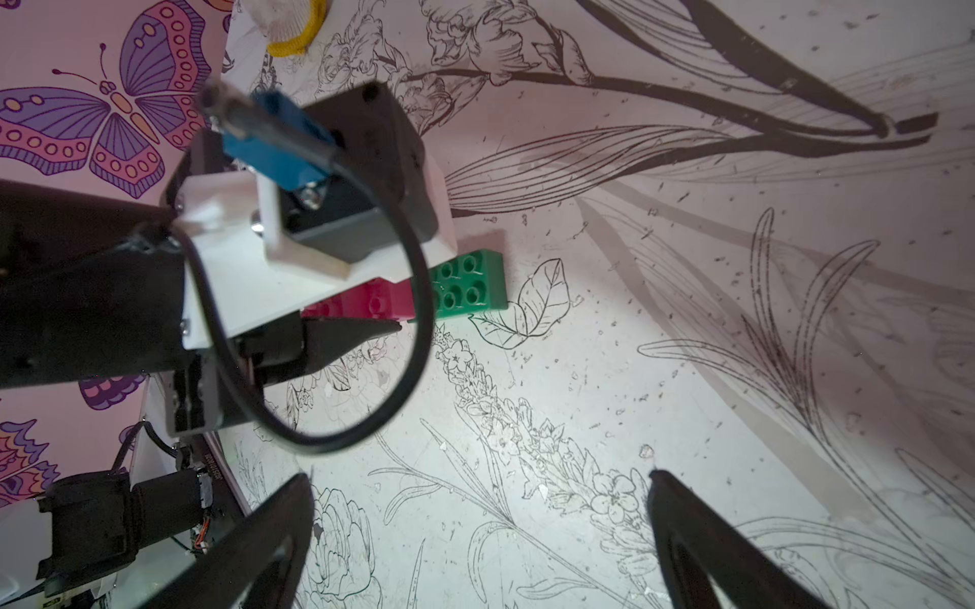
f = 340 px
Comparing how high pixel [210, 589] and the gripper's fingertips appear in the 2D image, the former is lower.
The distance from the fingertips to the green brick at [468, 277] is 4.5 in.
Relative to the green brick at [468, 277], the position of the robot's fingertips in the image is lower.
